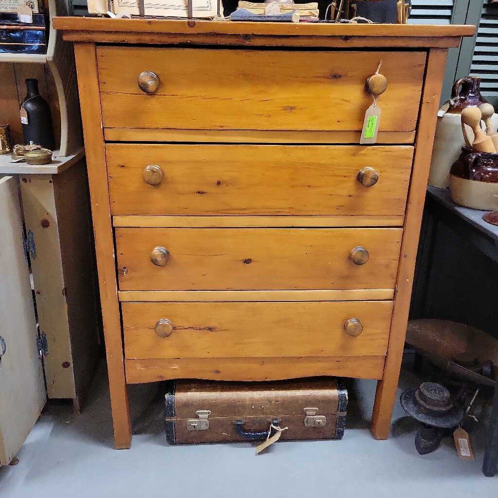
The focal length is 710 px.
Q1. Judging by the image, how wide do you think the paper label tag at x=371, y=125 is?
A1. 0.04 metres

Q2. Find the true width of the pine chest of drawers.
A2. 0.91 metres

Q3. Is the dark glass bottle small enough across to fit a 0.16 metres opening? Answer yes or no.
A3. Yes

Q4. What's the end-to-end length of the brown vintage suitcase?
A4. 0.51 metres

